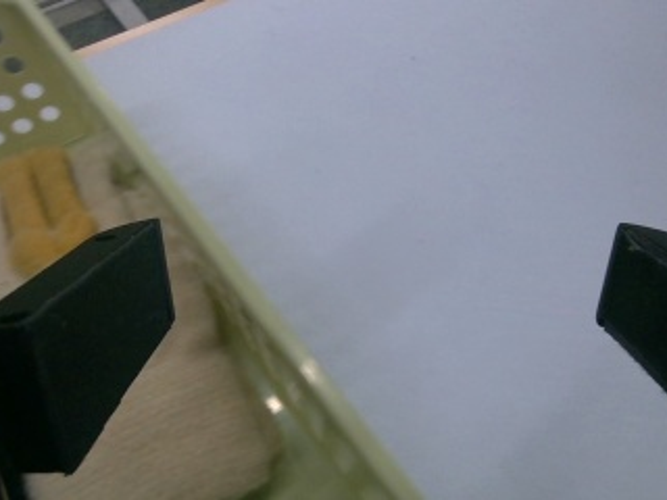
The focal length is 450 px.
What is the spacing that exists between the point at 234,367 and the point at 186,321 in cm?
2.8

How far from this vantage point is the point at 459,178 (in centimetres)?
26.3

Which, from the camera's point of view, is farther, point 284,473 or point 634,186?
point 634,186

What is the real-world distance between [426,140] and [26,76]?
218 millimetres

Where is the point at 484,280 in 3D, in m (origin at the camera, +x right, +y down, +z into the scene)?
(0.079, 0.016, 0.232)

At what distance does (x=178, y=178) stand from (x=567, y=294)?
22.3cm

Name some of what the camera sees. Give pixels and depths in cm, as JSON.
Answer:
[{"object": "yellow-orange cloth roll", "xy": [51, 205], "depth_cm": 22.0}]

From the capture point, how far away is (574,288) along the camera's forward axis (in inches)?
9.01

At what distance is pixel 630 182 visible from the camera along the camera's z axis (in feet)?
0.857

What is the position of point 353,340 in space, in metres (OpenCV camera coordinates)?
(0.010, 0.043, 0.217)

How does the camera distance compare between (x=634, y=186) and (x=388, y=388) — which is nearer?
(x=388, y=388)

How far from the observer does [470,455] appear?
0.191 meters

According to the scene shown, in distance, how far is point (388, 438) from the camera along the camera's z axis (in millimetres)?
195

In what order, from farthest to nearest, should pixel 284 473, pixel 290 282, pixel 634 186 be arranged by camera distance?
pixel 634 186 → pixel 290 282 → pixel 284 473

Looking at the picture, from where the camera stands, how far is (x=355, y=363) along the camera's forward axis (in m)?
0.211

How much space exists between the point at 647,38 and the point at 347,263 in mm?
295

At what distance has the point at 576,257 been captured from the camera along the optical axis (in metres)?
0.238

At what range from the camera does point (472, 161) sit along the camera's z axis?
0.270m
